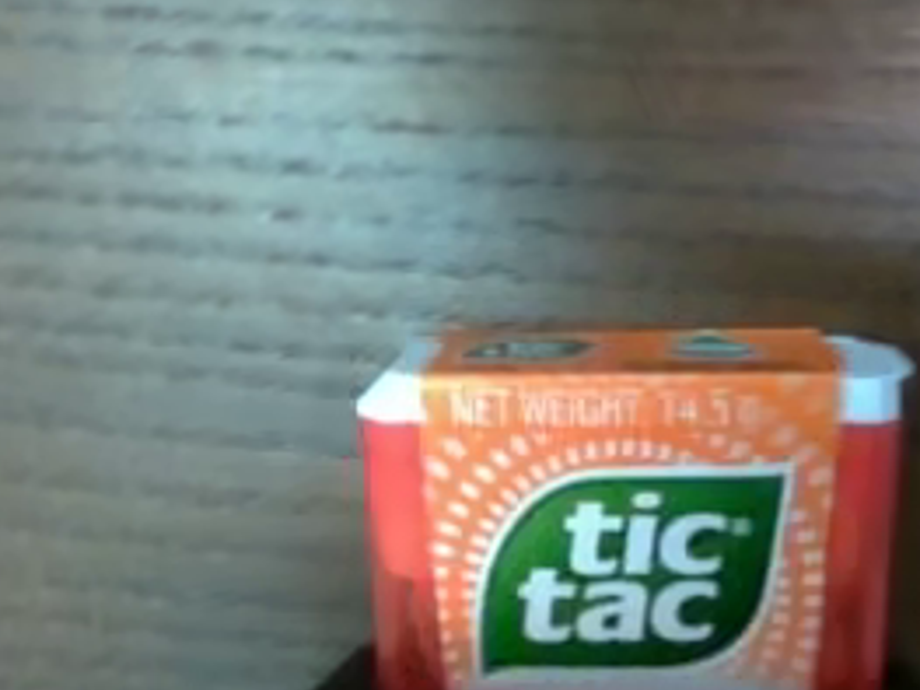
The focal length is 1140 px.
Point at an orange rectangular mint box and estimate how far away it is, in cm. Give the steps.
Position in the image: (624, 478)
Edge pixels: (379, 630), (883, 630)
Apparent size = 883 - 379 = 504 px
True size: about 3.4 cm
Distance = focal length * true size / apparent size = 1140 * 3.4 / 504 = 7.7 cm
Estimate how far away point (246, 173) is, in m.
0.090
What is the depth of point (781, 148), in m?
0.090
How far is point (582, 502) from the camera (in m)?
0.074
